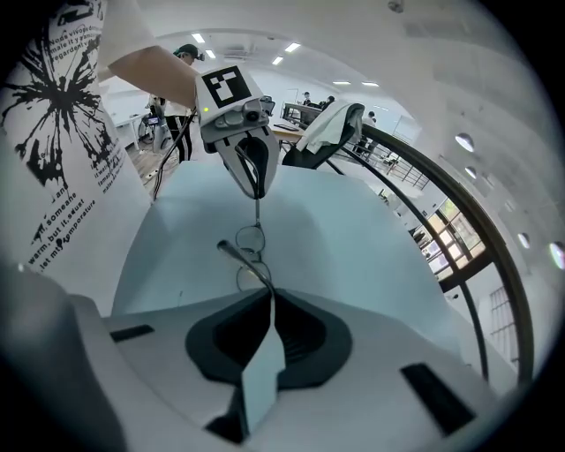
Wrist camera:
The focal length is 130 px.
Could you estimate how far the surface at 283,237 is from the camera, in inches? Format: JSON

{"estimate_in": 10.0}

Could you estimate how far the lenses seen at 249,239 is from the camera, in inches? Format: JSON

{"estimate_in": 9.3}

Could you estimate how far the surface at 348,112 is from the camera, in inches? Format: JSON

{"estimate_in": 21.0}

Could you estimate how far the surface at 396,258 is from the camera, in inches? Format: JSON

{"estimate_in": 11.3}

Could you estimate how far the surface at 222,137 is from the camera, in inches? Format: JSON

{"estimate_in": 6.5}

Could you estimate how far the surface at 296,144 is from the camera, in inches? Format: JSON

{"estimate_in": 36.4}

